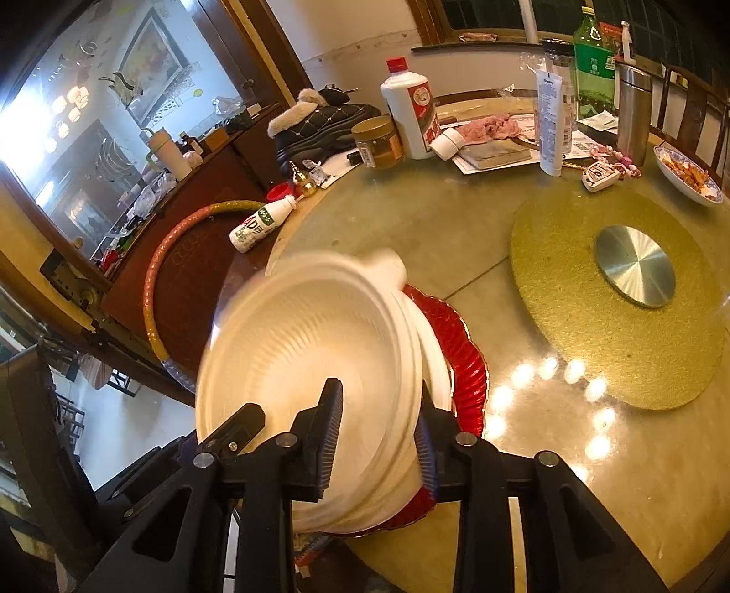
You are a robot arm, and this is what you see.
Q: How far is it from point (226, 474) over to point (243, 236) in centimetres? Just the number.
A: 48.2
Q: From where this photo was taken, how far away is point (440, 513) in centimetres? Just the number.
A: 19.1
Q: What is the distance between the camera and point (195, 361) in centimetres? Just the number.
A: 100.5
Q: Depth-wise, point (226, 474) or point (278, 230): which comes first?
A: point (226, 474)
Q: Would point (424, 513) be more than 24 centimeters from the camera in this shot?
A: no
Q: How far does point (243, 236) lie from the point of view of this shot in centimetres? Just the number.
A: 46.4
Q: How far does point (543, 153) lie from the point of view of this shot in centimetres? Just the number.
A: 30.5
